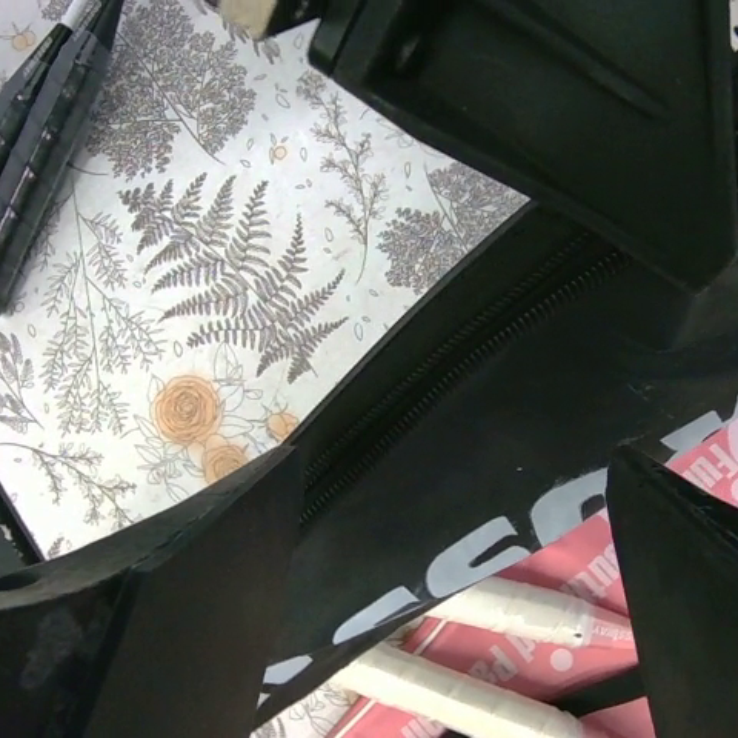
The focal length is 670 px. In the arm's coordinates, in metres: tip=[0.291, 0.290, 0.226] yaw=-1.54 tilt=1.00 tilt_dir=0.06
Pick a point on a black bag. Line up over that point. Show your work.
Black bag: pixel (520, 415)
Spot straight below the gripper: (456, 458)
Error right in the picture: about 0.016 m
Error up in the picture: about 0.011 m
Picture right, in the arm's axes = (cos(yaw), sin(yaw)) = (cos(-1.54), sin(-1.54)) = (0.031, -1.000)
Picture up, in the arm's axes = (-sin(yaw), cos(yaw)) = (1.000, 0.031)
Move = error right * picture right + error up * picture up = 0.016 * (0.031, -1.000) + 0.011 * (1.000, 0.031) = (0.011, -0.016) m
Goal = tip + move = (0.291, 0.290) + (0.011, -0.016) = (0.302, 0.274) m
Distance to move = sqrt(0.011^2 + (-0.016)^2) = 0.019 m
Lined up before moving (within 0.02 m)? 0.019 < 0.02, so yes
